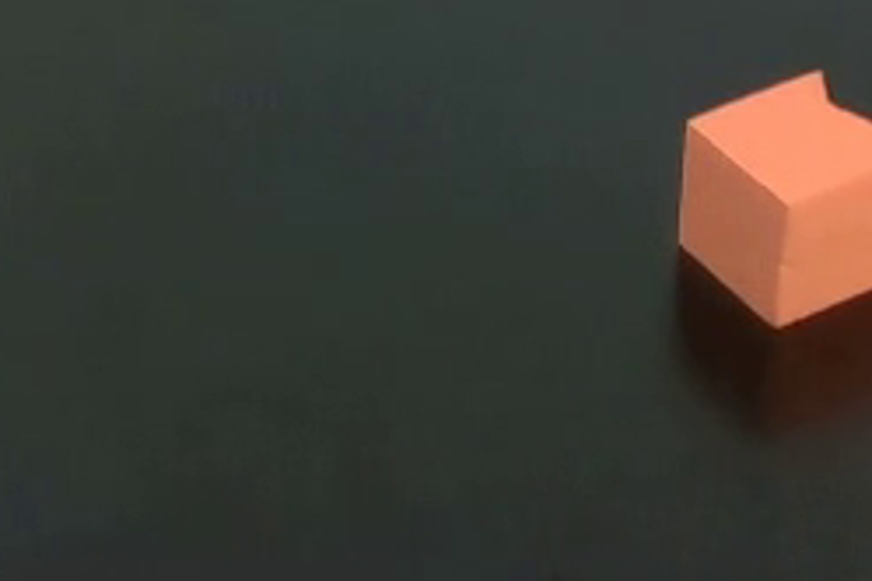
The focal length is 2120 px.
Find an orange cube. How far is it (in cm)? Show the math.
Location: (800, 194)
Opposite edges: (759, 91), (842, 299)
Size in the image = √((842 - 759)² + (299 - 91)²) = 224 px
Actual size ≈ 5.3 cm
Distance from the camera = focal length × actual size / size in the image = 2120 × 5.3 / 224 = 50.2 cm
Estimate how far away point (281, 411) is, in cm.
48.2
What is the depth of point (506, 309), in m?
0.504
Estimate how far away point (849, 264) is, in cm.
49.3
